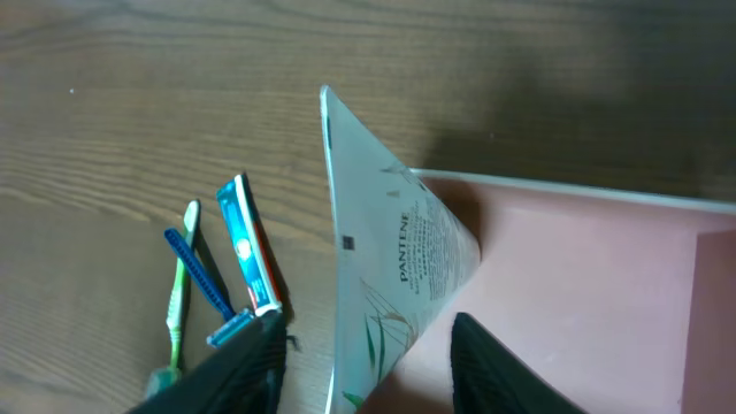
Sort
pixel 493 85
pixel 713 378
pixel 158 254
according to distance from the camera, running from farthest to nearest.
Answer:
pixel 158 254 → pixel 493 85 → pixel 713 378

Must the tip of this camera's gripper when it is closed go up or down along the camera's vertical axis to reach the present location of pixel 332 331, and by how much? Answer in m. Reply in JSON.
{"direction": "down", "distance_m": 0.067}

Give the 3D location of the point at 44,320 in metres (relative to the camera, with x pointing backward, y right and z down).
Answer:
(-0.406, -0.352, 0.126)

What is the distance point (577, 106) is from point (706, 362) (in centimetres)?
17.6

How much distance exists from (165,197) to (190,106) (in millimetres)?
96

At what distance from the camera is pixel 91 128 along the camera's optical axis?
424 millimetres

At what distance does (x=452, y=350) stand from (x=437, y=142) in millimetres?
221

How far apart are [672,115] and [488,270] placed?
15.8 centimetres

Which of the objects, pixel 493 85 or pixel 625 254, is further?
pixel 493 85

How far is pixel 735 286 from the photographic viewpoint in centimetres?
21.7

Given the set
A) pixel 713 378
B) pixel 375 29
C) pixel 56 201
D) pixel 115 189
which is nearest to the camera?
pixel 713 378

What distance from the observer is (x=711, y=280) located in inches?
8.75

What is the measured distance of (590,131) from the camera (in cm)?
25.9

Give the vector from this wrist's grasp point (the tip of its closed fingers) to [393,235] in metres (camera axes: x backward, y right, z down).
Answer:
(-0.011, 0.008, -0.026)

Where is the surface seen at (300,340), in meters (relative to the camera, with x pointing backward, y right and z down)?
(-0.306, -0.052, 0.111)

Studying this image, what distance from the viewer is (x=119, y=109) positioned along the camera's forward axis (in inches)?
16.29

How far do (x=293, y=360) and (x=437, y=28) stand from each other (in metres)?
0.298

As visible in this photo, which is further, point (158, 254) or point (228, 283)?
point (158, 254)

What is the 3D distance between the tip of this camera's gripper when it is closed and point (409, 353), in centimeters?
19.8

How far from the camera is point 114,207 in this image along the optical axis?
0.395m

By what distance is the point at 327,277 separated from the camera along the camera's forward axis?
0.307 meters

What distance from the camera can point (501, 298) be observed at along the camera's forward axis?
0.261m

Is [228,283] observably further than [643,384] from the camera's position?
Yes

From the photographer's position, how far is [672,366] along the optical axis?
0.737 ft

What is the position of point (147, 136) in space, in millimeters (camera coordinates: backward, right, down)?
(-394, -230, -73)

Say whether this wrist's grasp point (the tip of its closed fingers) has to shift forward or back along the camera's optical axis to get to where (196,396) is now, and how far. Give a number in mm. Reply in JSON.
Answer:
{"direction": "back", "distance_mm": 35}

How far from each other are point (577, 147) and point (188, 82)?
0.366 m
